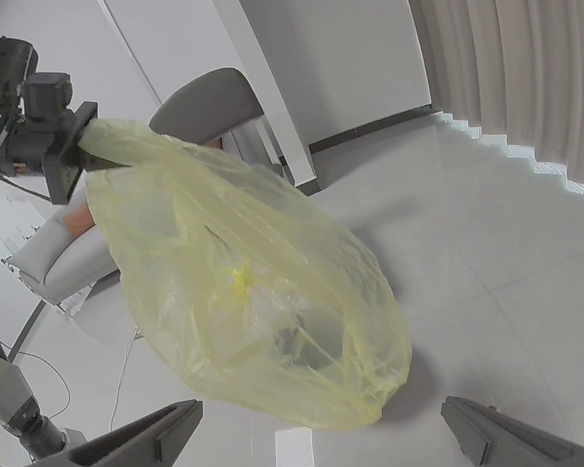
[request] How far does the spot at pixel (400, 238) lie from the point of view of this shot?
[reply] Approx. 1.00m.
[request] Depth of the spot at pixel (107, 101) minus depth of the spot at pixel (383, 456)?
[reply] Approx. 1.45m.
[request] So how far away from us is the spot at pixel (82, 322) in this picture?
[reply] Approx. 1.73m.
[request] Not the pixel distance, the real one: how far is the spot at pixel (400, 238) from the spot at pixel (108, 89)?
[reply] Approx. 2.47m.
